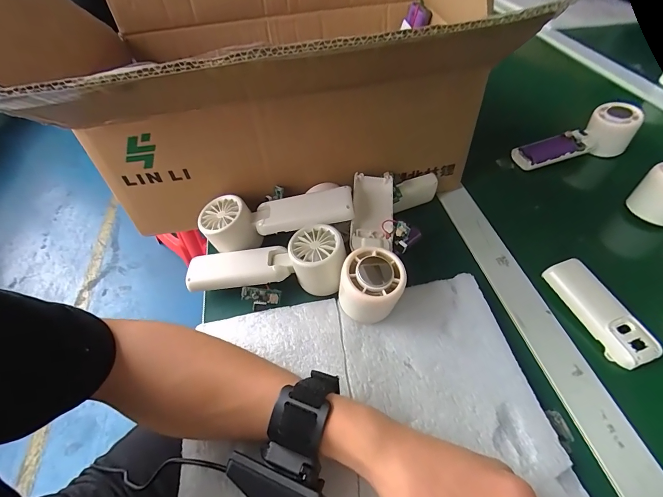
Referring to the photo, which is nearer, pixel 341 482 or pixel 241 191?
pixel 341 482

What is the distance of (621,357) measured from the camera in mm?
314

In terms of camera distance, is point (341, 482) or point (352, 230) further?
point (352, 230)

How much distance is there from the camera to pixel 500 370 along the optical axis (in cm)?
30.1

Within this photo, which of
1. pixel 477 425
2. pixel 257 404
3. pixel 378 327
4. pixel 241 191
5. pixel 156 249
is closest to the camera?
pixel 257 404

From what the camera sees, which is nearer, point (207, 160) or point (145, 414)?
point (145, 414)

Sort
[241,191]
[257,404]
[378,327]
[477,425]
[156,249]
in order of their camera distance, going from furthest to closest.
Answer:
[156,249], [241,191], [378,327], [477,425], [257,404]

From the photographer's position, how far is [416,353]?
1.032 ft

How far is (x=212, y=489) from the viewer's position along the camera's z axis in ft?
0.83

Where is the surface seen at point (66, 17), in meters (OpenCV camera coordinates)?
(-0.327, -0.284, 0.412)

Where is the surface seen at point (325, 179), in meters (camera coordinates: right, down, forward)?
(-0.007, -0.080, 0.396)

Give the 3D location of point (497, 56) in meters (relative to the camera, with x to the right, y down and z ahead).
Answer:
(0.148, -0.171, 0.310)

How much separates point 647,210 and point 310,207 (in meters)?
0.40

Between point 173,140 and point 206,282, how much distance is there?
143mm

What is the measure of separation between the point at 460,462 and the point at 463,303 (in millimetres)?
161

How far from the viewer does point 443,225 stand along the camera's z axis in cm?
44.0

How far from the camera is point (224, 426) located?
24.7cm

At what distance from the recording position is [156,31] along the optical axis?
453mm

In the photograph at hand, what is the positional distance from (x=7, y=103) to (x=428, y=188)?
1.270 feet

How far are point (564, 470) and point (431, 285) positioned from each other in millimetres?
170

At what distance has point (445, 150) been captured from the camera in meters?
0.40

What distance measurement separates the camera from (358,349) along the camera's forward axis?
31.8 centimetres

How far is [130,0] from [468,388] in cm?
59.5
